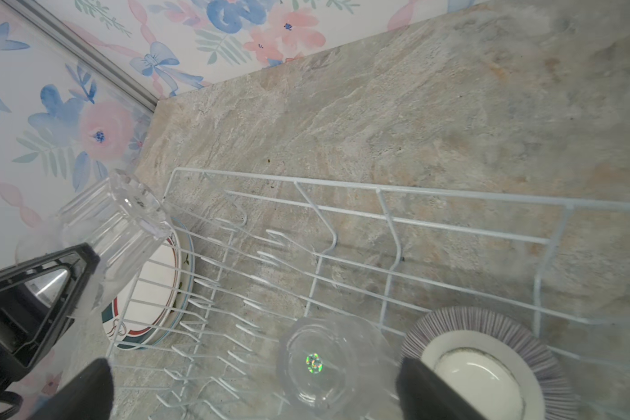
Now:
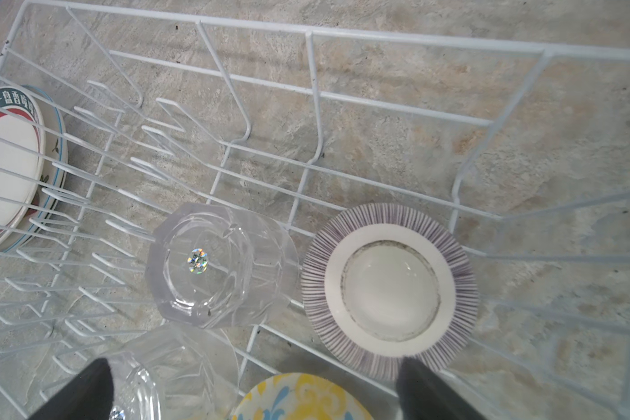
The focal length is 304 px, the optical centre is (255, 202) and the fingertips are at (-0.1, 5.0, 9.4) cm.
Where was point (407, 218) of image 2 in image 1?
[485, 323]
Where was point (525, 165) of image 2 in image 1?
[607, 265]
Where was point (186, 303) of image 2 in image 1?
[309, 397]
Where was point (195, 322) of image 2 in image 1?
[317, 414]
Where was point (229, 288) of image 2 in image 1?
[341, 385]
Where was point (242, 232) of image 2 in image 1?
[346, 341]
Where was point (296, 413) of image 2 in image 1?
out of view
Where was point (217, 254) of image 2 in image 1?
[328, 357]
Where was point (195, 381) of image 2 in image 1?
out of view
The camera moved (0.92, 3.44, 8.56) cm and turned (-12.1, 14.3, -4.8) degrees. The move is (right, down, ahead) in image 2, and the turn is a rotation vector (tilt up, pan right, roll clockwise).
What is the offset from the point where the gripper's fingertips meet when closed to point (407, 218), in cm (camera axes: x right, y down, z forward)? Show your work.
Match in image 1: (485, 323)
Lens distortion: small, but non-square pixels can throw off triangulation
Depth ≈ 18.6 cm
Right of the camera = (x - centre x) · depth / focal length = (407 - 255) · 18.6 / 304 = 9.3 cm
Down from the camera = (y - centre y) · depth / focal length = (218 - 202) · 18.6 / 304 = 1.0 cm
Offset = (right, down, depth) - fingertips = (9.3, 1.0, 18.6) - (-0.1, 5.0, 9.4) = (9.4, -4.0, 9.2) cm
Between the fingers? no
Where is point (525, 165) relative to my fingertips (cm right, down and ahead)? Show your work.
Match in image 1: (607, 265)
Lens distortion: small
Without the rotation = (607, 265) rotated by (12.1, -14.3, 4.8) degrees = (459, 214)
Shift in x = 459 - 525 = -66 px
Pixels from centre = 459 - 255 = 204 px
Depth = (focal length · move right - pixels from centre · move ahead) / shift = (304 · 0.92 - 204 · 8.56) / (-66) = (279.68 - 1746.24) / (-66) = -1466.56 / (-66) = 22.2 cm
Right of the camera ≈ 19.9 cm
Down from the camera ≈ -2.6 cm
Offset = (right, down, depth) - fingertips = (19.9, -2.6, 22.2) - (-0.1, 5.0, 9.4) = (20.0, -7.6, 12.8) cm
Between the fingers? no
